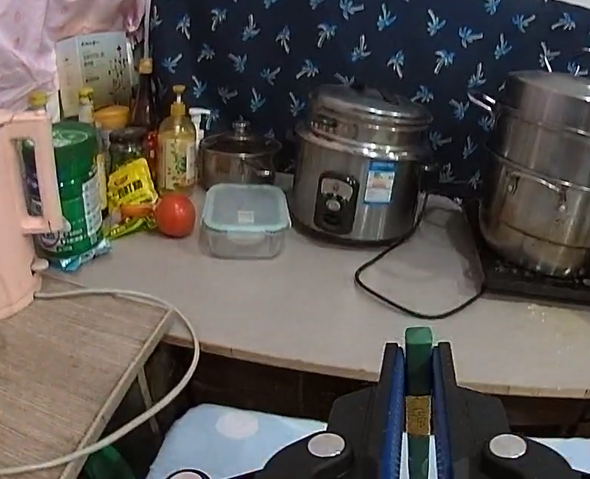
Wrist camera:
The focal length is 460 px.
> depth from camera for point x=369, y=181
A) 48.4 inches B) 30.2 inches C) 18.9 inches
B) 30.2 inches
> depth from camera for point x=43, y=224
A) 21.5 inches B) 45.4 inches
A) 21.5 inches
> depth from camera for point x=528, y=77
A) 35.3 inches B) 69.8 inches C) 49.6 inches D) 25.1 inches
D) 25.1 inches
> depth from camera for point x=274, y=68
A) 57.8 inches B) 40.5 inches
B) 40.5 inches
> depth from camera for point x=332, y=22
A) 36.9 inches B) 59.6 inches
A) 36.9 inches
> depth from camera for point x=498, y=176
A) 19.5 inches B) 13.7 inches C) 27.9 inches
C) 27.9 inches
